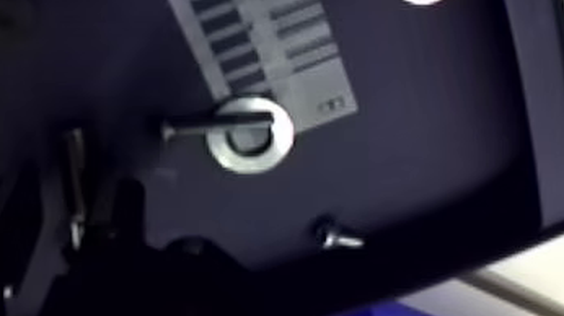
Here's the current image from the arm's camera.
Operator: From where this photo was taken, how far away is the spot at pixel (178, 18)? Use inches.
Robot: Looking through the camera, the spot at pixel (178, 18) is about 6.2 in away.
Operator: Is the spot at pixel (320, 179) nearer to the camera than the spot at pixel (48, 10), or the other way round?
Robot: In the depth comparison of the spot at pixel (48, 10) and the spot at pixel (320, 179), the closer one is the spot at pixel (48, 10).
Operator: What depth would a depth sensor at the camera report for the spot at pixel (295, 124)? Use inches.
Robot: The estimated depth of the spot at pixel (295, 124) from the camera is 6.9 in.
Operator: For the log: distance between the spot at pixel (48, 10) and the spot at pixel (129, 103)? Use inches.
Robot: The Euclidean distance from the spot at pixel (48, 10) to the spot at pixel (129, 103) measures 1.3 in.
